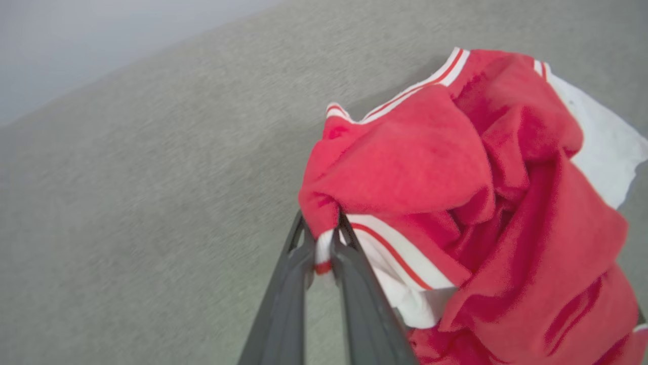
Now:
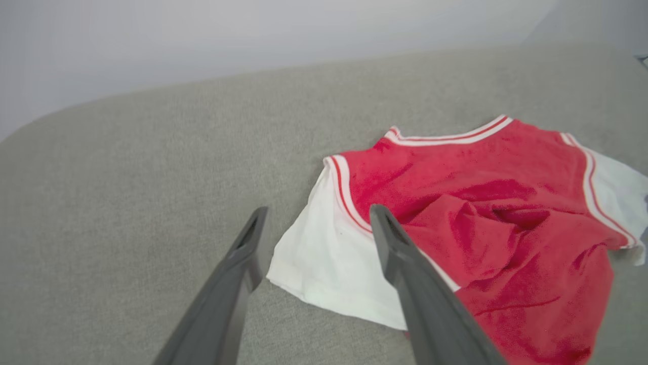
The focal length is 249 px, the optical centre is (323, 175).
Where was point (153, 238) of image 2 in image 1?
[55, 329]
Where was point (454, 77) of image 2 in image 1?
[435, 18]
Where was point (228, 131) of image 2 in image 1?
[122, 163]
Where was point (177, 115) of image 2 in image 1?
[56, 150]
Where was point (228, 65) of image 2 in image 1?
[136, 48]
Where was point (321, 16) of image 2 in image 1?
out of view
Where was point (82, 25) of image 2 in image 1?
out of view
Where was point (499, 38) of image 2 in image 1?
out of view
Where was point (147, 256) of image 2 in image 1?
[54, 351]
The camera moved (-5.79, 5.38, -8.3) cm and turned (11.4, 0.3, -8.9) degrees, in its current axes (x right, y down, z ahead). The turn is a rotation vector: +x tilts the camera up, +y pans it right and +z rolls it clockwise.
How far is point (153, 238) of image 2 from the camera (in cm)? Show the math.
In image 1: (55, 329)
Lens distortion: too large to triangulate
Depth by eye: about 22.8 cm
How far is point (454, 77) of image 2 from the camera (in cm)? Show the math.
In image 1: (435, 18)
Lens distortion: small
Corrected for the turn = (435, 18) rotated by (-11.4, -0.3, 8.9) degrees = (441, 97)
Parallax in y = 97 - 77 = 20 px
Pixels from centre = 97 - 175 = -78 px
Depth = (focal length * move down - pixels from centre * move ahead) / parallax = (249 * 5.38 - (-78) * (-8.3)) / 20 = (1339.62 - 647.4) / 20 = 692.22 / 20 = 34.6 cm
